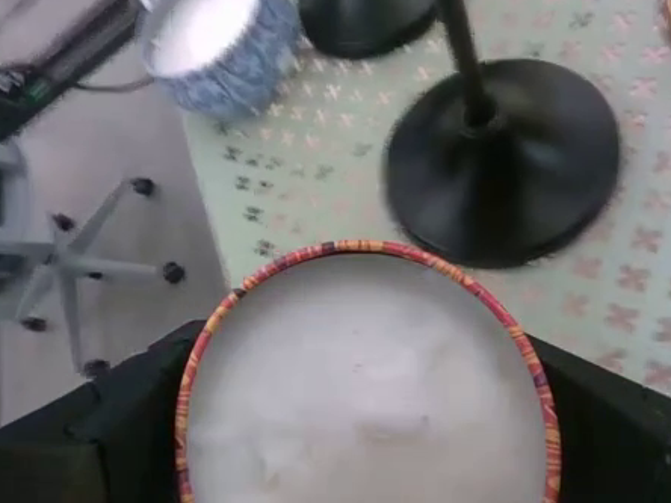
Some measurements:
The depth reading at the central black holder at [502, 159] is 138 millimeters.
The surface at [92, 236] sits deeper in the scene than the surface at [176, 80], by 1369 millimeters.
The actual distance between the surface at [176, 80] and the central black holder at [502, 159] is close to 121 millimeters.
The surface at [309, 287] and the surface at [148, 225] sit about 1634 millimeters from each other.
